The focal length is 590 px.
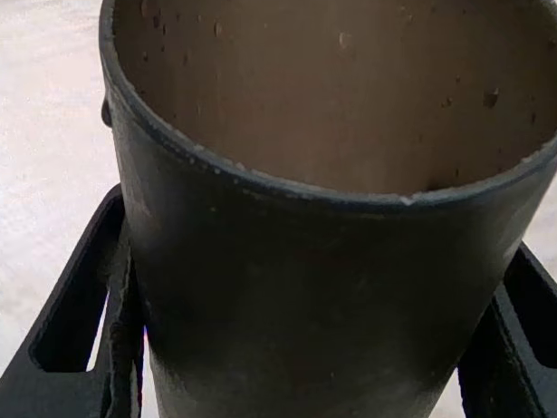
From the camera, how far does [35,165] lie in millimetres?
263

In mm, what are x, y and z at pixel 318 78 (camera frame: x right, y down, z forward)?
(8, -27, 126)

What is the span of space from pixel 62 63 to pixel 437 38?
291 mm

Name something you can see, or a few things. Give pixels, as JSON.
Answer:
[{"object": "cup", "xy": [335, 247]}]

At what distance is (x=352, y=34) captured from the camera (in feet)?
0.394

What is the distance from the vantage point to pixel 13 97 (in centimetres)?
31.0

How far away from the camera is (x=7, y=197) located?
24.3 centimetres

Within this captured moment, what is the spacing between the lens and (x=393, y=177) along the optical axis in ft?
0.416

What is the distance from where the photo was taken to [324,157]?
134mm

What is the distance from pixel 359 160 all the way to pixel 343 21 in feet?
0.098

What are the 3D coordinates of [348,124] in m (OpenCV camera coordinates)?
(0.015, -0.018, 0.130)

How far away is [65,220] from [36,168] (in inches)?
1.65

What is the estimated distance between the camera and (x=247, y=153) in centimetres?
13.2

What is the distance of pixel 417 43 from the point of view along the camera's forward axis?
0.376 feet
